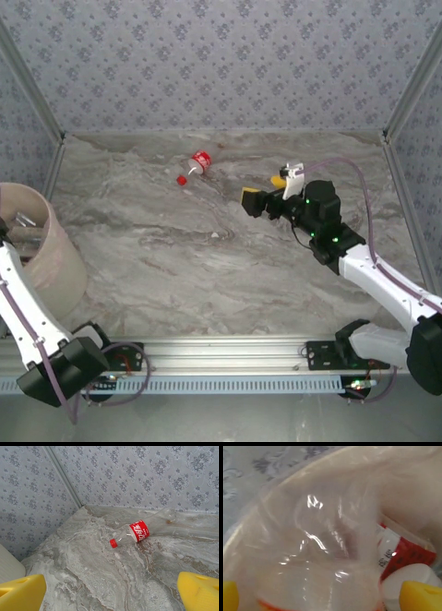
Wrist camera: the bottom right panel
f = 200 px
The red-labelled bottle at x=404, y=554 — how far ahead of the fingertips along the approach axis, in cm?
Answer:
Around 6.0 cm to go.
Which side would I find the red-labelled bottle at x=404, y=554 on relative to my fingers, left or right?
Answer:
Pretty sure it's right.
